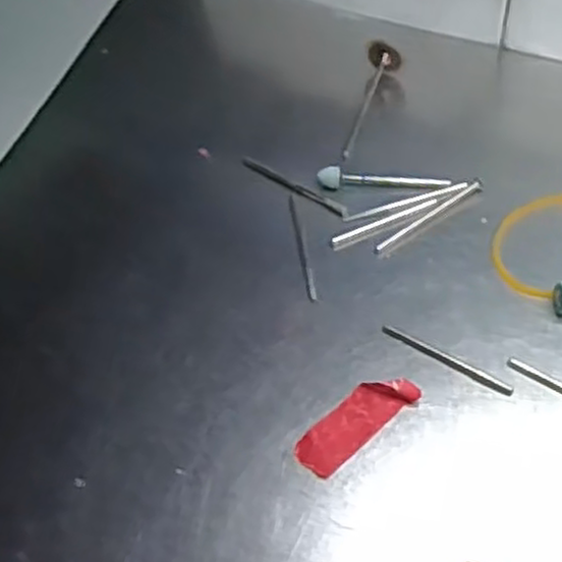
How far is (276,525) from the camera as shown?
0.649 ft

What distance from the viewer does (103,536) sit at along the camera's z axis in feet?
0.666

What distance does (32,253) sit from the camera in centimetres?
27.6

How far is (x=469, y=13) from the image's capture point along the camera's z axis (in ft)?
0.987

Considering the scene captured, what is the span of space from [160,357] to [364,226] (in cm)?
7.9

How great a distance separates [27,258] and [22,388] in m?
0.053

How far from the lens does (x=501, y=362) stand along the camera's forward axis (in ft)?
0.721

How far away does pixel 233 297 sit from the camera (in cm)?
25.2

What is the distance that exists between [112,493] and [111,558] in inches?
0.73

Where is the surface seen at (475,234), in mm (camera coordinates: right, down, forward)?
(63, -14, 249)

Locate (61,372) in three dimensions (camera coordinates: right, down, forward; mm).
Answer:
(-68, 30, 243)

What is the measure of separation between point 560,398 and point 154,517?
0.120m

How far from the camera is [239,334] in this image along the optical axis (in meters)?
0.241

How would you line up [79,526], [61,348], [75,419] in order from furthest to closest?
[61,348] → [75,419] → [79,526]

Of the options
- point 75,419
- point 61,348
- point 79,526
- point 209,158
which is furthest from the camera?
point 209,158

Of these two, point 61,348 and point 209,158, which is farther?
point 209,158

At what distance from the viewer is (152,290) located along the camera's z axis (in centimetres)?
26.4

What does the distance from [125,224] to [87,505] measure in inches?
4.28

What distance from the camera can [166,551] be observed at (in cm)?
19.9

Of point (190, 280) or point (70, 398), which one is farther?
point (190, 280)

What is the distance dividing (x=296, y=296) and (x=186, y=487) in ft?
0.230

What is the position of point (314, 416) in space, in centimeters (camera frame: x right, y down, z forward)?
(0.9, 4.0, 21.8)

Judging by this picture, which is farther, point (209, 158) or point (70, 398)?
point (209, 158)
